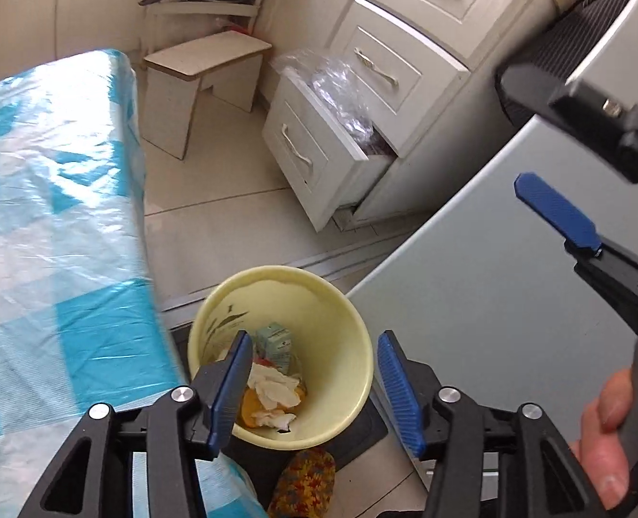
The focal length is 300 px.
Seen from the camera, point <156, 160> lies at a depth of 675 millimeters.
From the viewpoint of this photo, point <88, 128> is 154 millimeters away.
Looking through the camera, point <321, 48> is about 589 millimeters away.
Along the camera's viewing axis, point <198, 223> is 642 millimeters out.
Of point <276, 143> and point <274, 64>, the shallower in depth is point <274, 64>.
Point <179, 185> lies at roughly 669 millimeters from the camera.
